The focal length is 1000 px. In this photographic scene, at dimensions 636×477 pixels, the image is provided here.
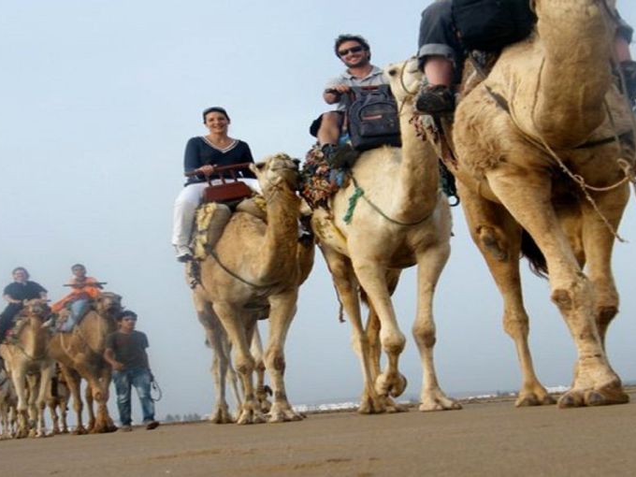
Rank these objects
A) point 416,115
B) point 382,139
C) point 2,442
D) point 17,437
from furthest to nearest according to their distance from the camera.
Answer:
point 17,437 > point 2,442 > point 382,139 > point 416,115

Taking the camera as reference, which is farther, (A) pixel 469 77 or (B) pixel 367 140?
(B) pixel 367 140

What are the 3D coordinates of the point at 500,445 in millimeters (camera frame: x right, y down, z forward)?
(589, 668, 3192)

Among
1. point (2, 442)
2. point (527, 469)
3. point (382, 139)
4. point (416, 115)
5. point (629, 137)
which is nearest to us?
point (527, 469)

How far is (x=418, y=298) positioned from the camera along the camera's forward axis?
8564 mm

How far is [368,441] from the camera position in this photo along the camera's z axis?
13.6 feet

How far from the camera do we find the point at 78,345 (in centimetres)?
1697

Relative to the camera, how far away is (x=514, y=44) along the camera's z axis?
5.88 meters

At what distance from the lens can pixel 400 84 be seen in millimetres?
8002

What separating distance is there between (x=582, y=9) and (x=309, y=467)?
2.81 m

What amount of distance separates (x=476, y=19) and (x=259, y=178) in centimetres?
492

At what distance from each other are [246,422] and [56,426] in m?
12.5

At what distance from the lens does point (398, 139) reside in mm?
9242

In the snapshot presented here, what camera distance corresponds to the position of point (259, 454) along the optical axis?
408cm

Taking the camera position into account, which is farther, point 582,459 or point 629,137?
point 629,137

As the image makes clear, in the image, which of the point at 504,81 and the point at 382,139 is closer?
the point at 504,81

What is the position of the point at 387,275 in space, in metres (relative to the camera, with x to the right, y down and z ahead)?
(0.75, 0.40, 10.68)

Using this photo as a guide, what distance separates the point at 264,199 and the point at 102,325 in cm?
613

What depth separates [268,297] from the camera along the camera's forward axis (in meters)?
11.3

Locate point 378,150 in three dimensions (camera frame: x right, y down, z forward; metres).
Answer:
(0.56, -0.82, 9.27)

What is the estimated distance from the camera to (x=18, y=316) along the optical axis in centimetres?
1979

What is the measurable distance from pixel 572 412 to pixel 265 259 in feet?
21.9

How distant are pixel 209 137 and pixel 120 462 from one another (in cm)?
862
